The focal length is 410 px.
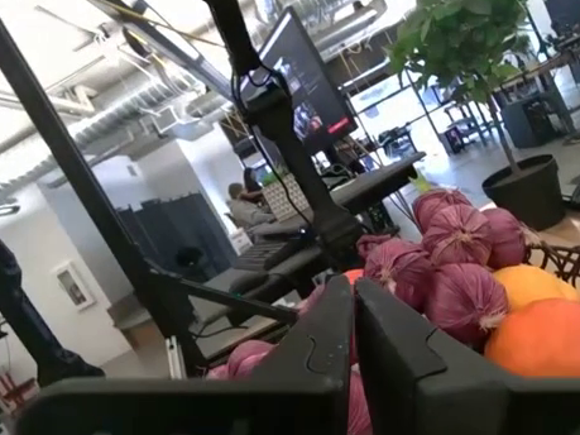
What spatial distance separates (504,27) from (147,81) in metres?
4.346

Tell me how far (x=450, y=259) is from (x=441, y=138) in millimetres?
5097

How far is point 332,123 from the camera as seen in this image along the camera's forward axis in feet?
3.755

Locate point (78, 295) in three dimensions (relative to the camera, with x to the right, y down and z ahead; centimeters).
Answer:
(-252.8, 93.8, 509.7)

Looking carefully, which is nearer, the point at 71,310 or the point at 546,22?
the point at 546,22

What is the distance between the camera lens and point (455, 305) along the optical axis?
22.5cm

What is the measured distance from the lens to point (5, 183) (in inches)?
170.12

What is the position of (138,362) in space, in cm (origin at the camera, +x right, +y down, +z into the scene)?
(-179.9, 173.0, 500.3)

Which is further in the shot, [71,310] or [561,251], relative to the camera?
[71,310]

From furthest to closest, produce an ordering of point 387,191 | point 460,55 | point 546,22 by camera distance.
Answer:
point 546,22 → point 387,191 → point 460,55

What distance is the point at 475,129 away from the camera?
4.877m

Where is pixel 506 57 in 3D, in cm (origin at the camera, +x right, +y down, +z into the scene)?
(33.1, -24.4, 60.5)

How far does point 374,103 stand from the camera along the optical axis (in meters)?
4.907

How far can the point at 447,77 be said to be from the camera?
2.126ft

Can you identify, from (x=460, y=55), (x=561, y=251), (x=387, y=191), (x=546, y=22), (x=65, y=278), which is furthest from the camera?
(x=65, y=278)

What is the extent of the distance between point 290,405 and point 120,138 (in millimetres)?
5369

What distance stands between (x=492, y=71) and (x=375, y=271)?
52.0cm

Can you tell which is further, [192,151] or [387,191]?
[192,151]

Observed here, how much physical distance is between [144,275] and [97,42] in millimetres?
3555

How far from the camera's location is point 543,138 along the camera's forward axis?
4.362m

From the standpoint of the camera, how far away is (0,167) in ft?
13.969

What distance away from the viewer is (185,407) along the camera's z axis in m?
0.036

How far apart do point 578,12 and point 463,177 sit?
1.987 m
